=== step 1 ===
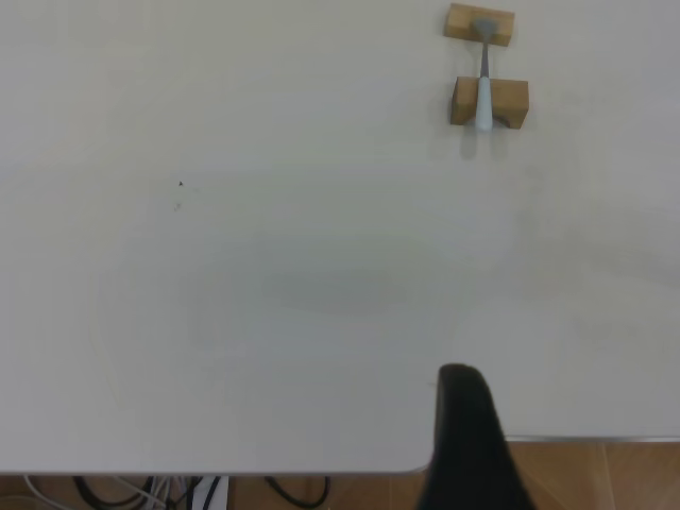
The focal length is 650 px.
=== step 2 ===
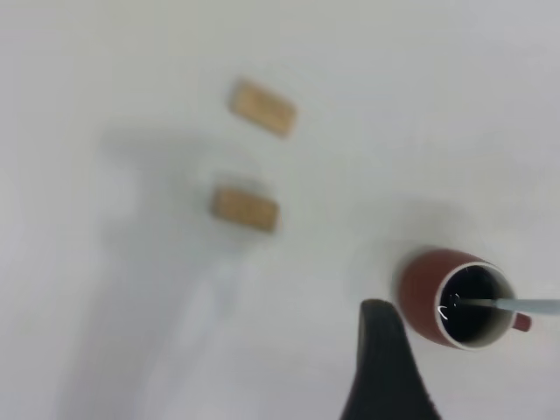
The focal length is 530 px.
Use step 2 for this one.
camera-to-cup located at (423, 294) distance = 0.511m.
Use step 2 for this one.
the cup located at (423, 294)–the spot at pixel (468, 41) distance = 0.268m.
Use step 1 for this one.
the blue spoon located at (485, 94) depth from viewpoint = 0.546m.
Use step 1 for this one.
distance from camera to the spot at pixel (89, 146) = 0.563m.
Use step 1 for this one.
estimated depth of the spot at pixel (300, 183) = 0.549m.
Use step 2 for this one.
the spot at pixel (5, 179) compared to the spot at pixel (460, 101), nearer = The spot at pixel (5, 179).
